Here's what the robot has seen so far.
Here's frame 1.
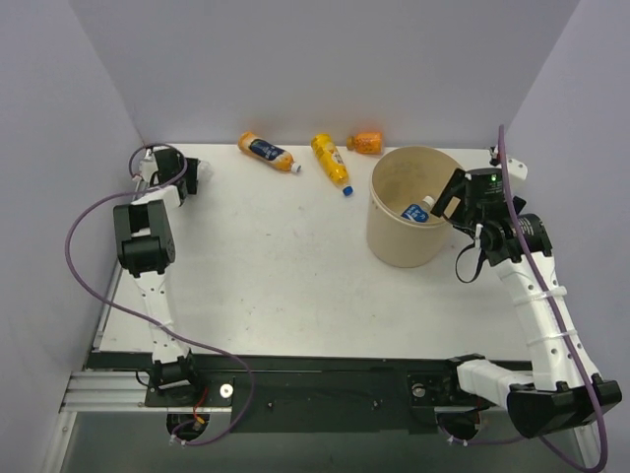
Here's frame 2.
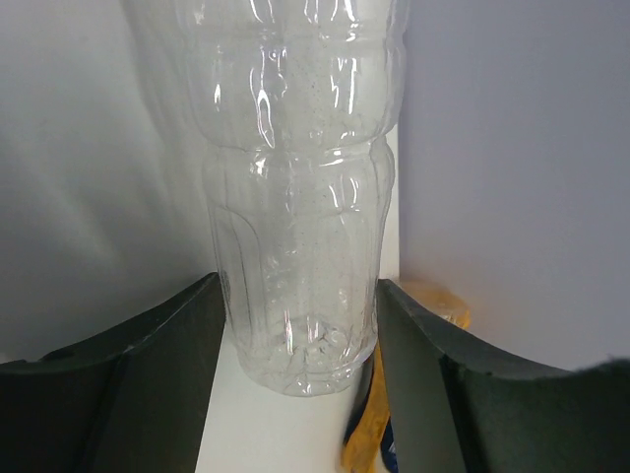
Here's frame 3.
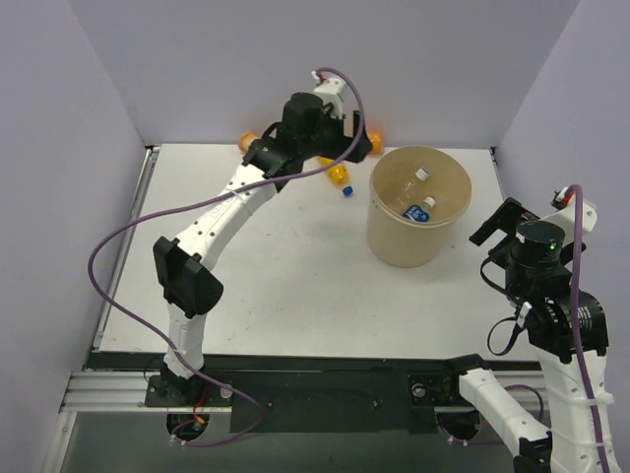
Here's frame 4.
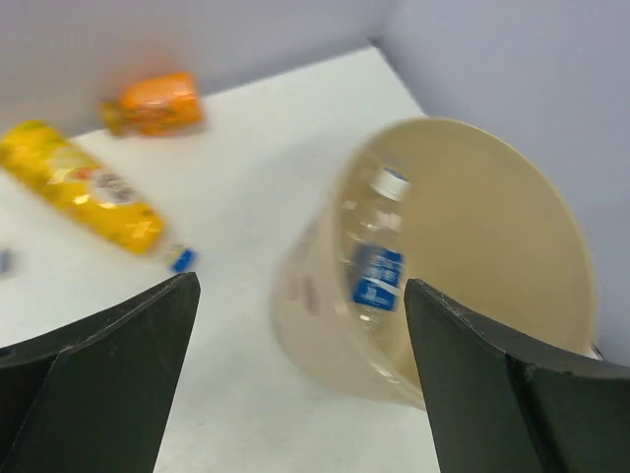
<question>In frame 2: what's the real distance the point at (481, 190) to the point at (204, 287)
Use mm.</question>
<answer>196</answer>
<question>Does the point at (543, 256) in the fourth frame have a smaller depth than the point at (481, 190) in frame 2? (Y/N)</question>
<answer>N</answer>
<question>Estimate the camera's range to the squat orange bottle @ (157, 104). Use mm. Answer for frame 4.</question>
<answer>448</answer>
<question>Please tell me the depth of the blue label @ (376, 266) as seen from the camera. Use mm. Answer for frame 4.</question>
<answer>427</answer>
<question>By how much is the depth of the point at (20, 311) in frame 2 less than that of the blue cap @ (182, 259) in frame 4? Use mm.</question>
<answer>328</answer>
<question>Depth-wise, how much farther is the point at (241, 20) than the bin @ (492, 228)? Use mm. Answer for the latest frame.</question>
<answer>85</answer>
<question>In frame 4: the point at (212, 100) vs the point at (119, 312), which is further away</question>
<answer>point at (212, 100)</answer>
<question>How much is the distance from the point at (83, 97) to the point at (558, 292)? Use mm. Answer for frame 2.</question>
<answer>287</answer>
